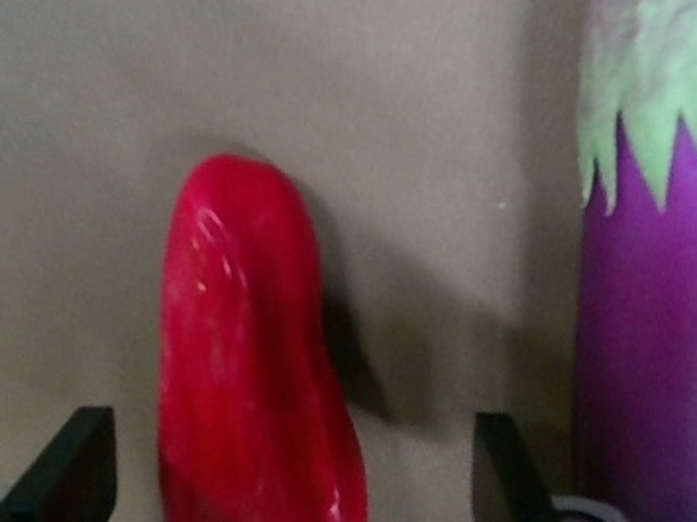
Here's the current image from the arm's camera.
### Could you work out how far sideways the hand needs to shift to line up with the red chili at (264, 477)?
left: 3 millimetres

